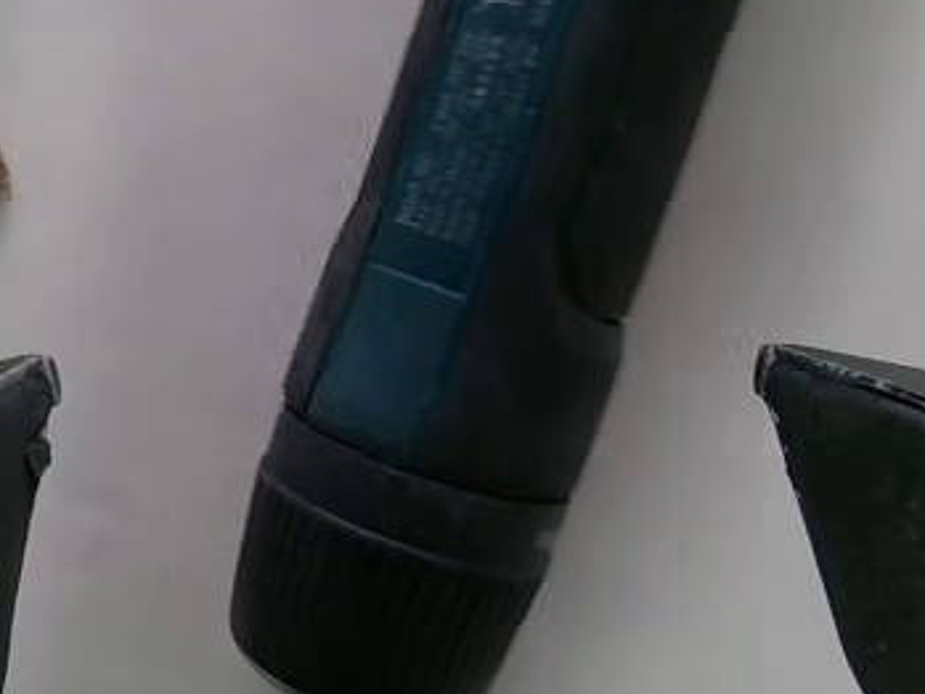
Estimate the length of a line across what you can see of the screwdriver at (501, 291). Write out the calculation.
True size: about 3.5 cm
Endpoints: (339, 233), (621, 335)
Size in the image = sqrt((621 - 339)^2 + (335 - 233)^2) = 300 px
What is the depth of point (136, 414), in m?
0.152
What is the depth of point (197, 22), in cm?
14.6
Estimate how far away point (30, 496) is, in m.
0.102
